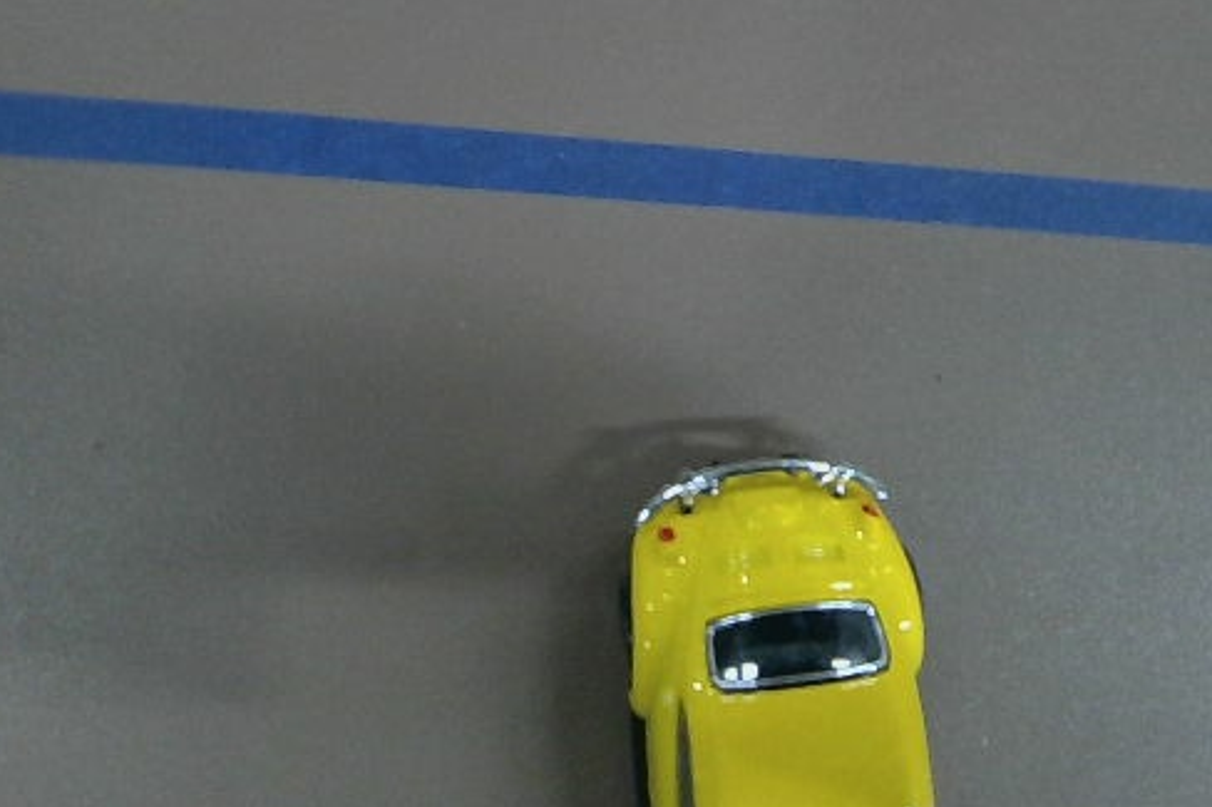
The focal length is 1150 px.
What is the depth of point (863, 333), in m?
0.201
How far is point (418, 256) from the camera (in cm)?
19.0
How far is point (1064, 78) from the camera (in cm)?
20.6
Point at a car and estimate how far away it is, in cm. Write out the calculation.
Location: (771, 599)
Edge pixels: (629, 668), (922, 649)
Apparent span = √((922 - 629)² + (668 - 649)²) = 294 px
Physical span ≈ 4.4 cm
Distance from the camera = focal length · physical span / apparent span = 1150 · 4.4 / 294 = 17.2 cm
